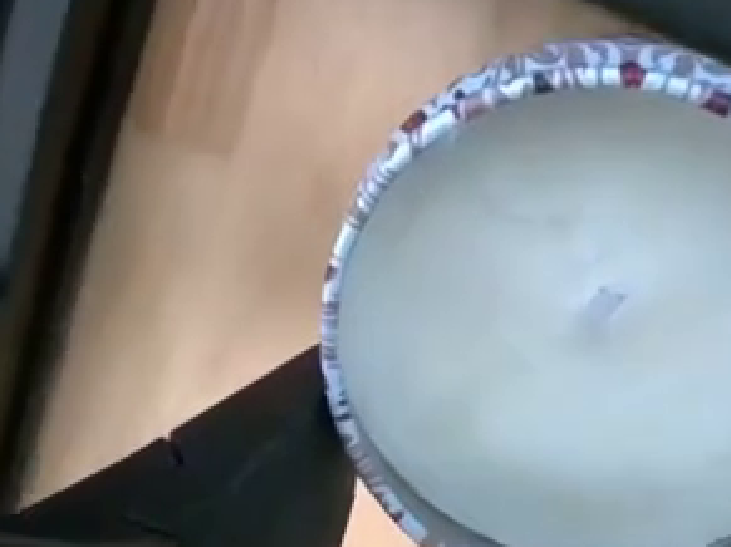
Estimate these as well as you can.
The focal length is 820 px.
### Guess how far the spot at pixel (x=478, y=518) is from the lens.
roughly 9.2 cm

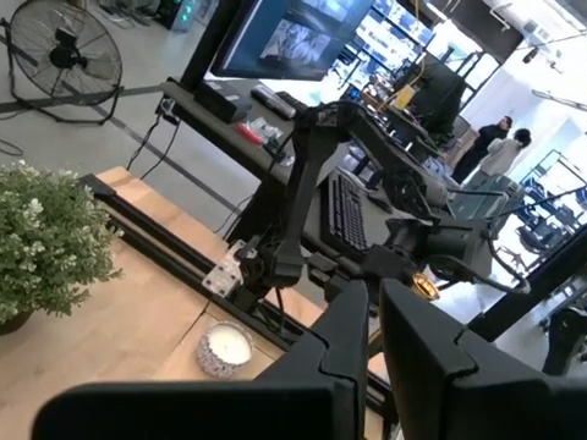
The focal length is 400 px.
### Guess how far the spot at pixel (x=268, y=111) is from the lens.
roughly 129.6 cm

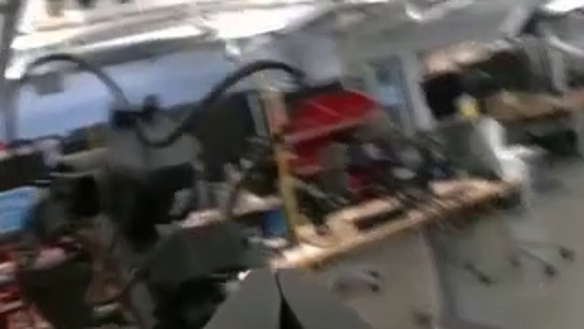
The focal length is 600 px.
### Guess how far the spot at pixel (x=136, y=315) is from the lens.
roughly 38.3 cm

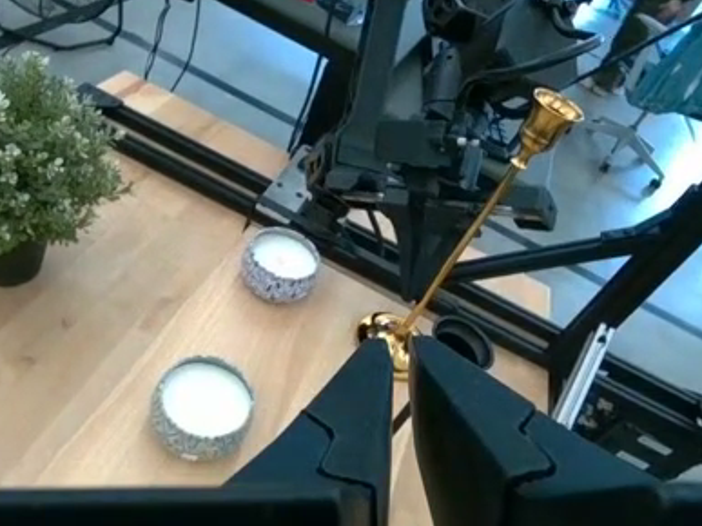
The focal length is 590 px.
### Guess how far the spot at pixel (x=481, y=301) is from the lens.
roughly 80.9 cm

